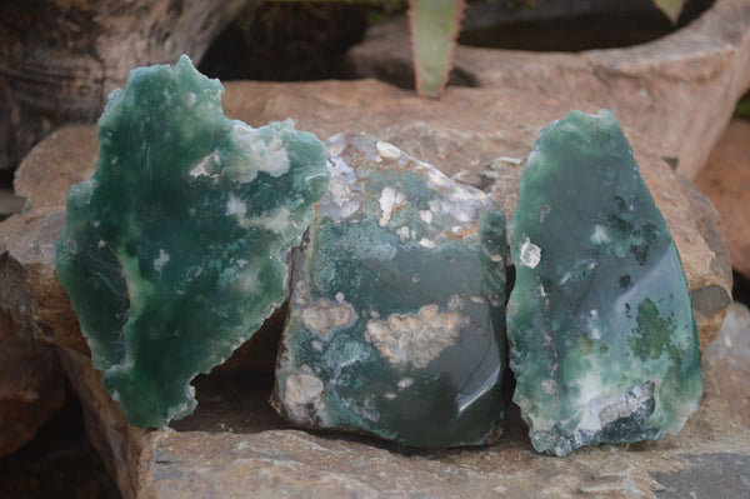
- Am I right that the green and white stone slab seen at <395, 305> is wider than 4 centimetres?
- Yes.
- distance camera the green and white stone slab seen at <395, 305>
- 47.6 centimetres.
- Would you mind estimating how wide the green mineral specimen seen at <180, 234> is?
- 7.8 centimetres.
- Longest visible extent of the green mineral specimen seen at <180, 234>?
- 12.1 centimetres.
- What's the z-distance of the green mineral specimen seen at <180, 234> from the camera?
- 45.9 centimetres.
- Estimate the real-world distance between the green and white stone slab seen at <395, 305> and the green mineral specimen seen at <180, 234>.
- 8.1 centimetres.
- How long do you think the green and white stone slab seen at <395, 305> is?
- 10.7 centimetres.
